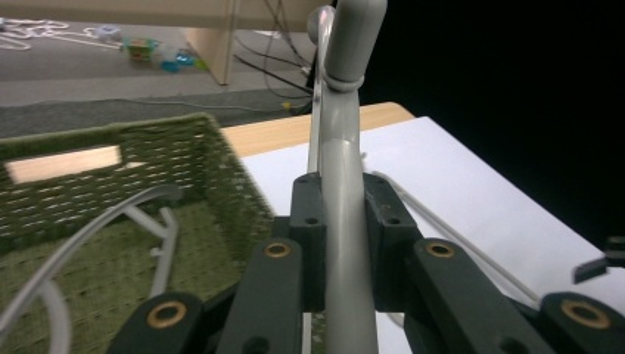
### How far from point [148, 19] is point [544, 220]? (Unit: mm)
1606 mm

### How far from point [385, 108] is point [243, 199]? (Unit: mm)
552 mm

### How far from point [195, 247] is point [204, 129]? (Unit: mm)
130 mm

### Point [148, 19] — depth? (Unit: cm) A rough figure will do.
140 cm

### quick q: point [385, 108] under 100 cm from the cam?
Yes

